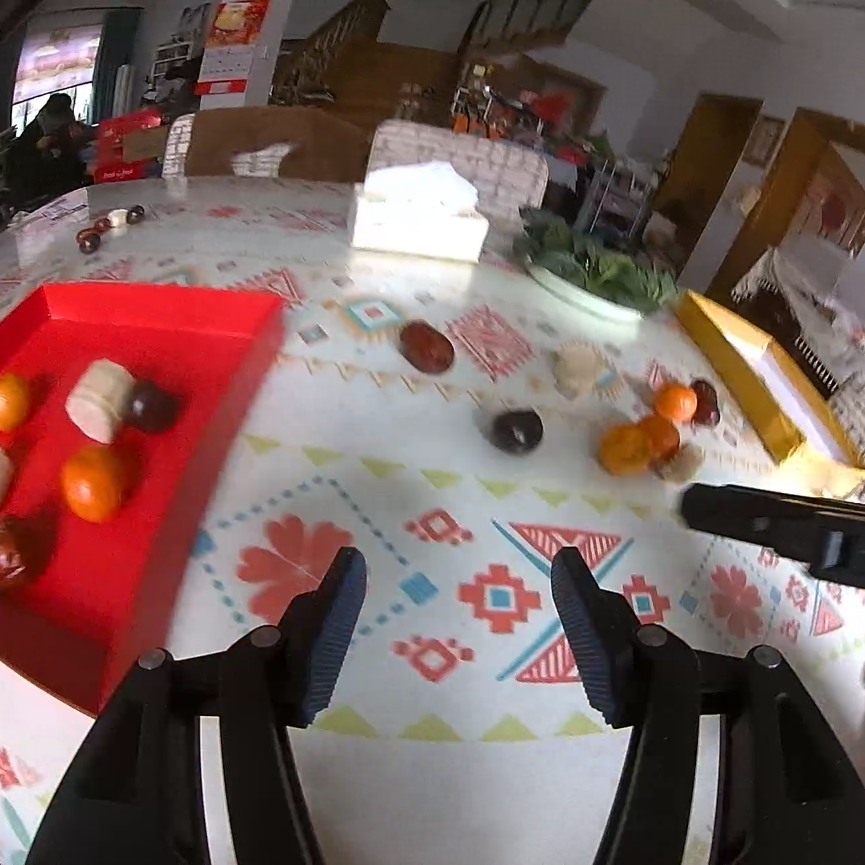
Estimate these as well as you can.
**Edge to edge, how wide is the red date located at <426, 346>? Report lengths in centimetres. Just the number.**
2.8

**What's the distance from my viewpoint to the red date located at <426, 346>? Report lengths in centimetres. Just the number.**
24.9

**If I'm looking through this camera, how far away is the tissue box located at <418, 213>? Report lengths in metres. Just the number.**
0.360

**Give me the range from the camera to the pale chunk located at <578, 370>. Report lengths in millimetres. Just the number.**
285

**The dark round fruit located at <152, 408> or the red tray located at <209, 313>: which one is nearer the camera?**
dark round fruit

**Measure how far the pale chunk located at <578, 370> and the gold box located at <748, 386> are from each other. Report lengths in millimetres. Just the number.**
259

